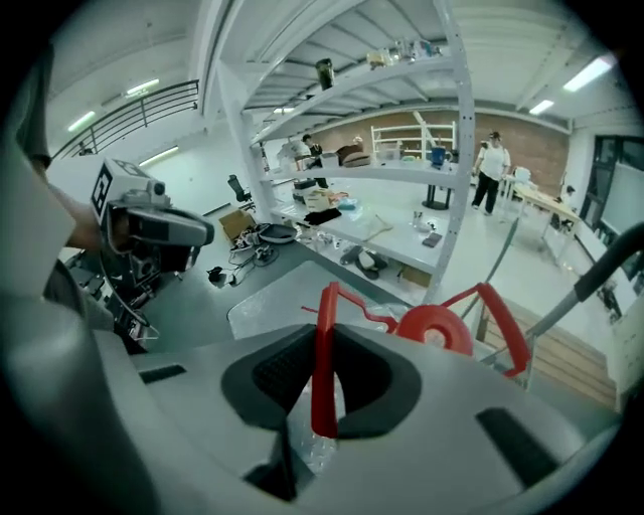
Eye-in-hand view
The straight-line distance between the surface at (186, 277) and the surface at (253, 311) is 5.2 feet.
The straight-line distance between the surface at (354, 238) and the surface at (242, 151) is 5.5 feet.
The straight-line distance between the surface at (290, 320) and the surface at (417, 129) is 20.6 feet.
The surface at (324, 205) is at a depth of 4.4 feet.
